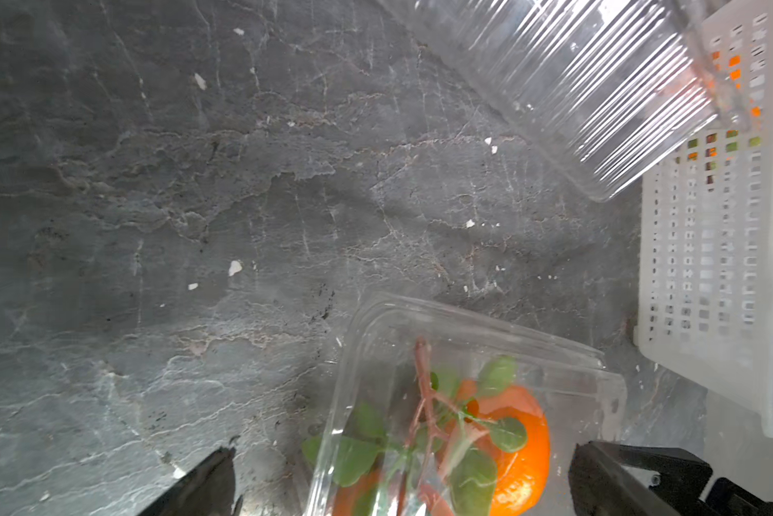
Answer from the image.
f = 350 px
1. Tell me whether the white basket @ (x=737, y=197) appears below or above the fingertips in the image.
above
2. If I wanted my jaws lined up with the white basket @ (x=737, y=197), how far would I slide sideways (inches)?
right by 10.2 in
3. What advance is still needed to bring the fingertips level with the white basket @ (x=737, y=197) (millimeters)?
about 203 mm
